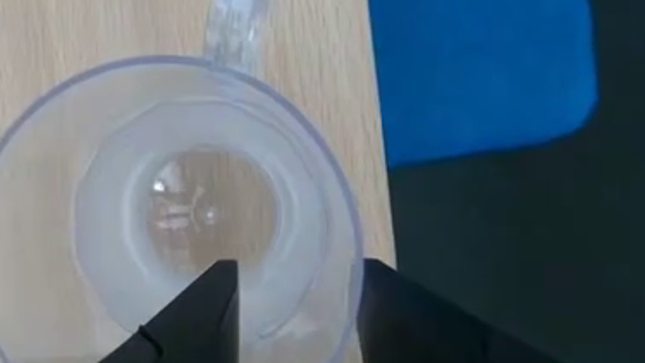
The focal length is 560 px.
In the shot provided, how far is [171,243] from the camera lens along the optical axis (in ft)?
0.600

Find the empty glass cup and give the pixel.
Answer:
(167, 245)

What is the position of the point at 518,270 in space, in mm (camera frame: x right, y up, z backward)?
(111, -52, -336)

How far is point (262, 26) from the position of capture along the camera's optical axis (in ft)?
0.573

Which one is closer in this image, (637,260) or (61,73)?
(61,73)

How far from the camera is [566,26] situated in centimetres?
33.0

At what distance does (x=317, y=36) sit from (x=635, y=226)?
252mm

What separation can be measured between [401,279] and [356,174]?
0.083 meters

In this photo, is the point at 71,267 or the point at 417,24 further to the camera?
the point at 417,24

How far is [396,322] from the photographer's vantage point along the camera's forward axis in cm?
8.5

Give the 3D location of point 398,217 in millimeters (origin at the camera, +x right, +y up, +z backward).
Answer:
(42, -21, -329)

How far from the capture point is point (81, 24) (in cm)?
17.1

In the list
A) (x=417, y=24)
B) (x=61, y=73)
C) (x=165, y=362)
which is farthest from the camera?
(x=417, y=24)

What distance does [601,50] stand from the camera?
0.335 metres

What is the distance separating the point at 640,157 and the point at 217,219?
26.6cm

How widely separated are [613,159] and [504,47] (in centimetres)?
8.9

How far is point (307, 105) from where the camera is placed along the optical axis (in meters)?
0.176

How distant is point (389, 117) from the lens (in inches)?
12.48
